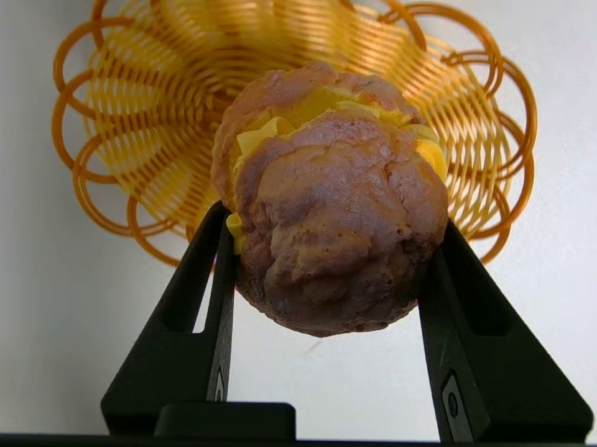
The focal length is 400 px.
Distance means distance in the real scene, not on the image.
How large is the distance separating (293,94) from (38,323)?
0.206 m

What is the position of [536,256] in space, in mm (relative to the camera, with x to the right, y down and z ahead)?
(138, 19, 237)

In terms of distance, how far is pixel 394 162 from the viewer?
0.098m

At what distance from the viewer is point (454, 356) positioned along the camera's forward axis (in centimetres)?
8.2

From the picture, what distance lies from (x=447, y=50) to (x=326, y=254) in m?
0.112

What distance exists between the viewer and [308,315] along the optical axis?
10.1 cm

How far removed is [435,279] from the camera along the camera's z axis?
0.315 feet

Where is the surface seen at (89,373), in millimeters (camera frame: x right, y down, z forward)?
(-124, 89, 233)

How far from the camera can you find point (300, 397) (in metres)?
0.245

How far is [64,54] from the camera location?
146 mm

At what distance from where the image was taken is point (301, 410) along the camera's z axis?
0.812 ft

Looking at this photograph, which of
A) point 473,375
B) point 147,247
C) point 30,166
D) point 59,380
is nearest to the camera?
point 473,375

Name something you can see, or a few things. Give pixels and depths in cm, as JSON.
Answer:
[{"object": "bun", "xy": [338, 224], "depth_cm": 9.2}]

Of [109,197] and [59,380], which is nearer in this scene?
[109,197]

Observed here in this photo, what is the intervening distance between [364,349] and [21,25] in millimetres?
244

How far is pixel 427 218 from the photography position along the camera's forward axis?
0.097 metres

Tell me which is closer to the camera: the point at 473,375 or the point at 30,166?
the point at 473,375

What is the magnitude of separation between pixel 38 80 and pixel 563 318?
32.2cm
